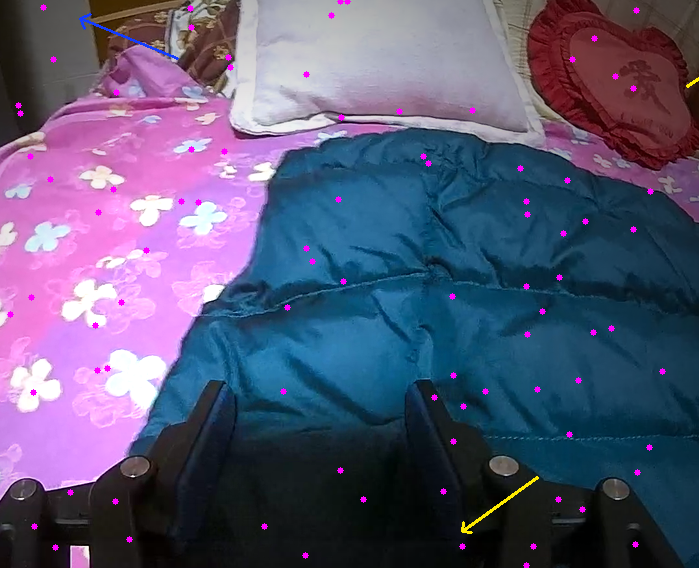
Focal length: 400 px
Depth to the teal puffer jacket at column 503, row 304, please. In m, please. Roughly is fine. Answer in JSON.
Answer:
{"value_m": 0.13}
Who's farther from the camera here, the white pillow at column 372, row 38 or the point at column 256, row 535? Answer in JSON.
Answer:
{"value": "white pillow at column 372, row 38"}
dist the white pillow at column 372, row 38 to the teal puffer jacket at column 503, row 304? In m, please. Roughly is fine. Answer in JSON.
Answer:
{"value_m": 0.42}
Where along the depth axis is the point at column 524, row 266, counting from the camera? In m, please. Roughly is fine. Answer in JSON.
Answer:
{"value_m": 0.13}
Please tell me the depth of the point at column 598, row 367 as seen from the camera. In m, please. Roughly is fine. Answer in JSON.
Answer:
{"value_m": 0.11}
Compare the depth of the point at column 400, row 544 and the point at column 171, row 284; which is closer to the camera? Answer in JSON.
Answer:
{"value": "point at column 400, row 544"}
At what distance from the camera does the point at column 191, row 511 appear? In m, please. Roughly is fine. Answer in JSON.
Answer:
{"value_m": 0.07}
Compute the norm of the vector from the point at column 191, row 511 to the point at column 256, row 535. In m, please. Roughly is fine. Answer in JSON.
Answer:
{"value_m": 0.03}
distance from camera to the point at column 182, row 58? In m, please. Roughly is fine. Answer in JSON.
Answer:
{"value_m": 0.54}
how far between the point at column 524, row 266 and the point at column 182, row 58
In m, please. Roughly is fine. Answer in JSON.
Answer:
{"value_m": 0.64}
